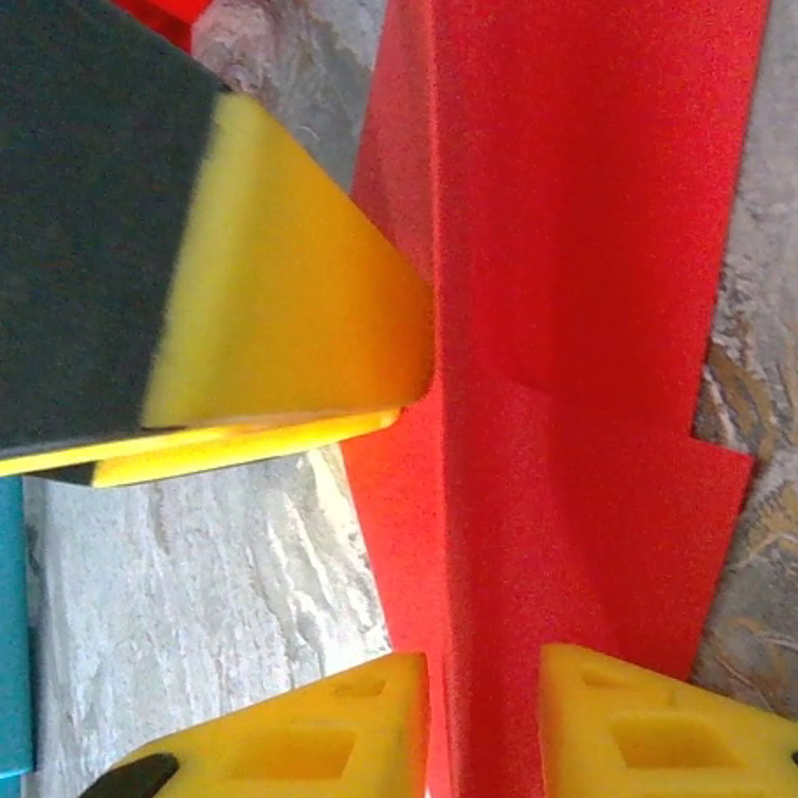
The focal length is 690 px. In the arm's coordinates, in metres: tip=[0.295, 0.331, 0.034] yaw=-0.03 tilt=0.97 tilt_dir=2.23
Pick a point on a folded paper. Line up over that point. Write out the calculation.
Folded paper: at (581, 263)
Spot straight below the gripper: (546, 672)
Gap right in the image ≈ 0.012 m
Gap up in the image ≈ 0.062 m
Image right, in the arm's axes = (cos(yaw), sin(yaw)) = (cos(-0.03), sin(-0.03)) = (1.000, -0.030)
Image up, in the arm's axes = (-sin(yaw), cos(yaw)) = (0.030, 1.000)
Move = gap right × image right + gap up × image up = 0.012 × (1.000, -0.030) + 0.062 × (0.030, 1.000) = (0.014, 0.062) m
New position = tip + move = (0.295, 0.331) + (0.014, 0.062) = (0.309, 0.393) m
Length of the move = √(0.014² + 0.062²) = 0.064 m
Lined up already (within 0.02 m)? 0.064 ≥ 0.02, so no
